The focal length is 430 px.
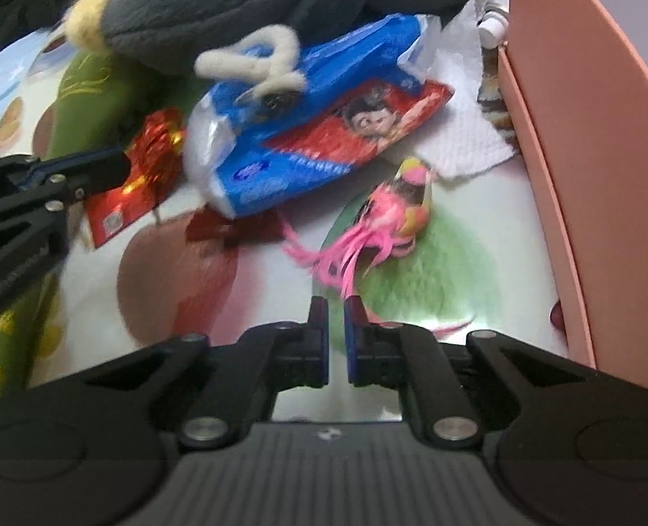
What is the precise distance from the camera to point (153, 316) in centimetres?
22.8

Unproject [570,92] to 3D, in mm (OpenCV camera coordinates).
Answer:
(93, -61, 131)

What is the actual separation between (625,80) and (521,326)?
0.120m

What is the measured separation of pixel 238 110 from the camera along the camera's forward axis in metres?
0.198

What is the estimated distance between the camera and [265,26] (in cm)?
22.6

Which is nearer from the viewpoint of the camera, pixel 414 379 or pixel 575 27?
pixel 414 379

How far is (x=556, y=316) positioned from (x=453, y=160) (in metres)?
0.098

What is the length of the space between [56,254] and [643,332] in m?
0.186

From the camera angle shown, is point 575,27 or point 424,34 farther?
point 424,34

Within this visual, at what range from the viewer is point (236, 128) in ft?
0.660

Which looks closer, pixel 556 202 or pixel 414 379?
pixel 414 379

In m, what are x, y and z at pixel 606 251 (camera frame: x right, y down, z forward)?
(0.097, -0.001, 0.124)

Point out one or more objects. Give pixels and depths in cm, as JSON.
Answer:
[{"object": "small pink toy", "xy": [399, 205], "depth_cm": 19.0}, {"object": "tissue pack", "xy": [313, 135], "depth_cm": 21.5}, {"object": "box", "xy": [612, 170], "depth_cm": 11.0}]

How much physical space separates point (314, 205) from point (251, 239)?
0.128ft

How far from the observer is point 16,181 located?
0.157 m

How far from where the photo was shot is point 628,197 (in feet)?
0.336

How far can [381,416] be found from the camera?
179mm

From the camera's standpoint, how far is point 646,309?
3.83 inches
